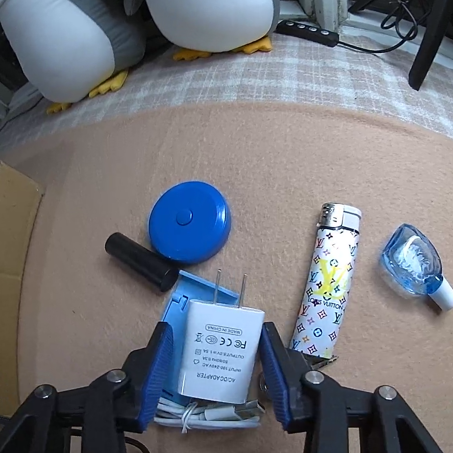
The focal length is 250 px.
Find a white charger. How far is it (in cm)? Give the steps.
Pixel: (221, 341)
Opposite edges: (186, 330), (258, 342)
Span in the image = √((258 - 186)² + (342 - 330)²) = 73 px
True span ≈ 3.2 cm
Depth = focal length × true span / span in the image = 250 × 3.2 / 73 = 11.0 cm
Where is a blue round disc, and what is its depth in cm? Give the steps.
Pixel: (189, 226)
Opposite edges: (177, 261), (203, 182)
Span in the image = √((203 - 177)² + (261 - 182)²) = 83 px
True span ≈ 4.9 cm
Depth = focal length × true span / span in the image = 250 × 4.9 / 83 = 14.8 cm
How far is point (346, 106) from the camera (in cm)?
14.3
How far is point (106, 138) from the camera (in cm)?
20.2
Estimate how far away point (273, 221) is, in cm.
14.0
